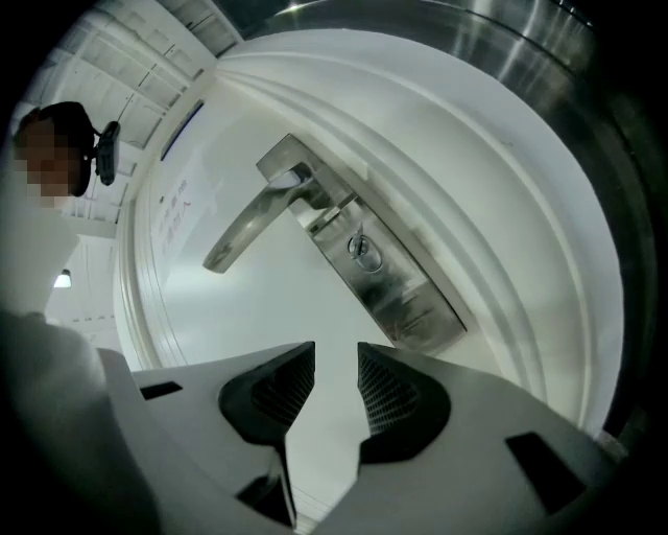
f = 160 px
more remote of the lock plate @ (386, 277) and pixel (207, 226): pixel (207, 226)
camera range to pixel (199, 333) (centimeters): 23.1
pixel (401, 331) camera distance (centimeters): 13.9
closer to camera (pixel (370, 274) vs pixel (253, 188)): pixel (370, 274)
